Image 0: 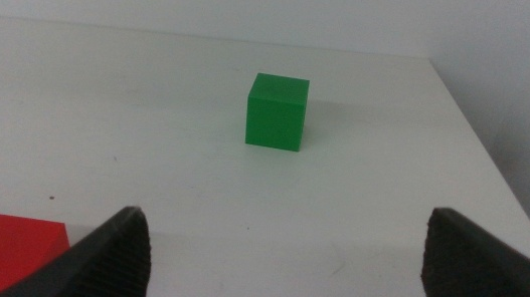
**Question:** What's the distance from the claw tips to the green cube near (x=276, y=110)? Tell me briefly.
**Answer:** 0.279 meters from the fingertips.

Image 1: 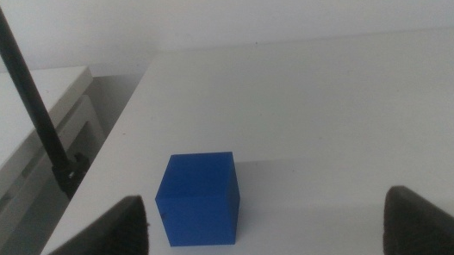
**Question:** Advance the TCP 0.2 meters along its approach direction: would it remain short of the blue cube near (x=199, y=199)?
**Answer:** No

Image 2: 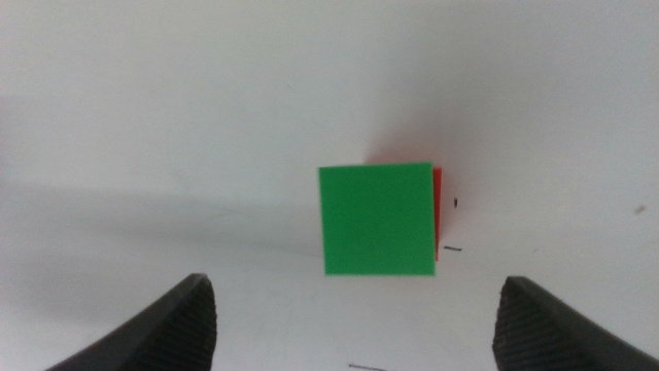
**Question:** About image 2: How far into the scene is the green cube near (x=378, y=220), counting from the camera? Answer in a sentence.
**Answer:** It's 0.221 meters away.

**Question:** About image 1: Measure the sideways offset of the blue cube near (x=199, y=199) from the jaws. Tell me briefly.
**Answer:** For the blue cube near (x=199, y=199): 0.041 meters to the left.

